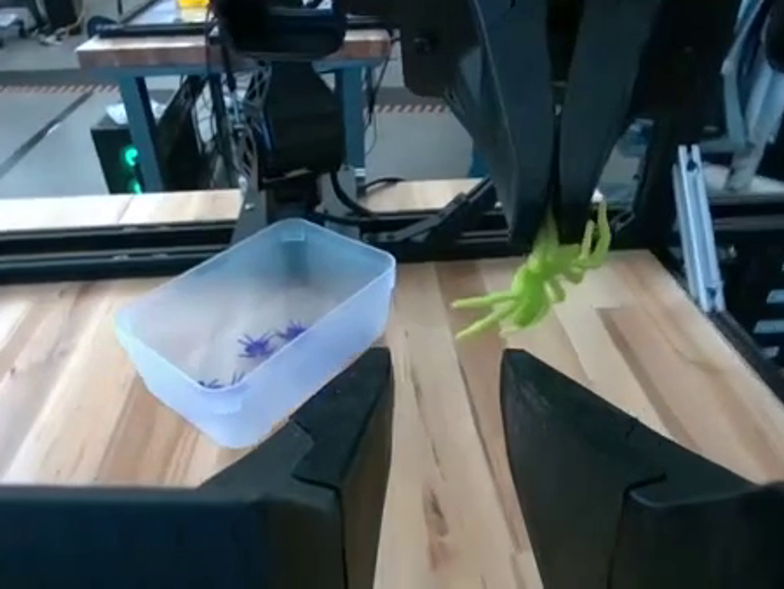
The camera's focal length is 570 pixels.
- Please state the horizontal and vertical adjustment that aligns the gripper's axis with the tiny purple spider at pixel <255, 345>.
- left 0.131 metres / down 0.154 metres
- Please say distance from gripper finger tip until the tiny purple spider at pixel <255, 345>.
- 0.379 metres
